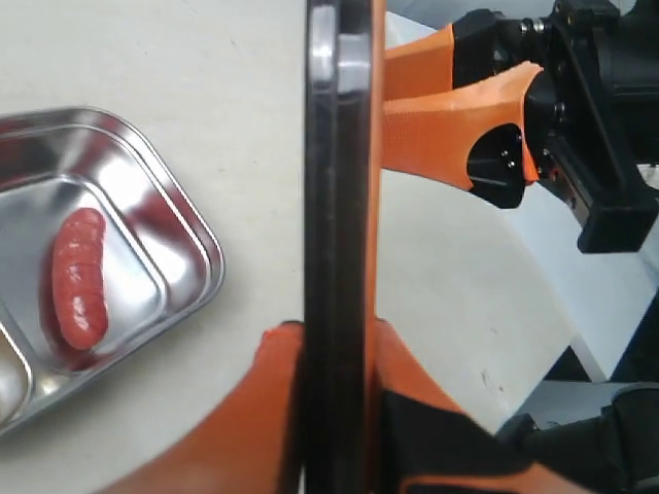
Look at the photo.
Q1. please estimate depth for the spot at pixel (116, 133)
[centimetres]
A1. The spot at pixel (116, 133) sits about 36.6 cm away.

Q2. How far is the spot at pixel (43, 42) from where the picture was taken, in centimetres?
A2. It's about 41.2 cm away.

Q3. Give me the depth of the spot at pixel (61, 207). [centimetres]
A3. Roughly 35.2 cm from the viewpoint.

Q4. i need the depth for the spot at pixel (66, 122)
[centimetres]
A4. That's 34.2 cm.

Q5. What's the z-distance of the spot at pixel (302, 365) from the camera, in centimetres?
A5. I'd estimate 9.4 cm.

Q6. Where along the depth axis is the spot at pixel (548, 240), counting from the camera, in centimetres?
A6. The camera is 98.1 cm from the spot at pixel (548, 240).

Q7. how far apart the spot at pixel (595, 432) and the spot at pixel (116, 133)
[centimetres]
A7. Somewhere around 47.5 cm.

